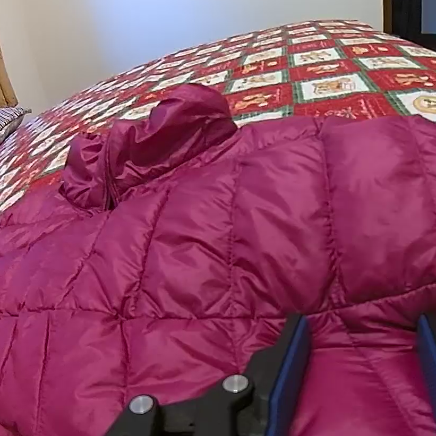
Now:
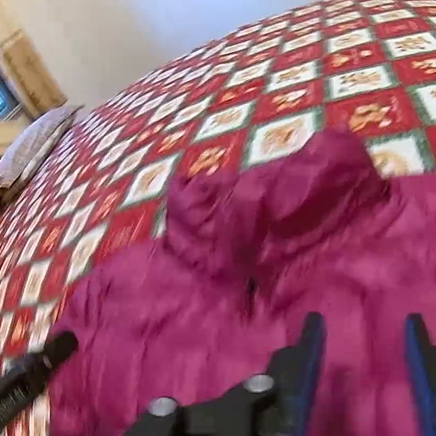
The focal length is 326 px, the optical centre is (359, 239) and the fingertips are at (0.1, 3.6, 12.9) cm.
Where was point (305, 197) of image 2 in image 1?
[159, 128]
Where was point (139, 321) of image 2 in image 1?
[23, 242]
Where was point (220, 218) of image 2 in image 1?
[99, 158]
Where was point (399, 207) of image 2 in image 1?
[236, 138]
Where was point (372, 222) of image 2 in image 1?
[212, 152]
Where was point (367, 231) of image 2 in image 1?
[206, 158]
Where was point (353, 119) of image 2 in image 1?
[238, 103]
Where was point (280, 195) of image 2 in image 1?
[143, 129]
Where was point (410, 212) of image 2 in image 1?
[243, 140]
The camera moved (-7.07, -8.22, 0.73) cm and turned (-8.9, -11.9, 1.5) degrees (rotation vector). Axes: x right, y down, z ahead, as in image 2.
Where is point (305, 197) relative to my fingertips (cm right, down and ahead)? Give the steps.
Same point in image 1: (159, 128)
Lens distortion: too large to triangulate
Estimated depth ≈ 19.5 cm
Right of the camera = (x − centre x) × depth / focal length = (305 − 359) × 19.5 / 326 = -3.2 cm
Down from the camera = (y − centre y) × depth / focal length = (197 − 239) × 19.5 / 326 = -2.5 cm
From the fingertips = (right, down, depth) − fingertips = (-3.2, -2.5, 19.5) − (0.1, 3.6, 12.9) = (-3.3, -6.1, 6.6) cm
Is that point where the fingertips would close? no
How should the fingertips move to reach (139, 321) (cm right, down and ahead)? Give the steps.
Same point in image 1: (23, 242)
Lens distortion: too large to triangulate
Estimated depth ≈ 20.4 cm
Right of the camera ≈ -17.0 cm
Down from the camera ≈ 6.3 cm
From the fingertips = (right, down, depth) − fingertips = (-17.0, 6.3, 20.4) − (0.1, 3.6, 12.9) = (-17.1, 2.7, 7.5) cm
Is that point where the fingertips would close? no
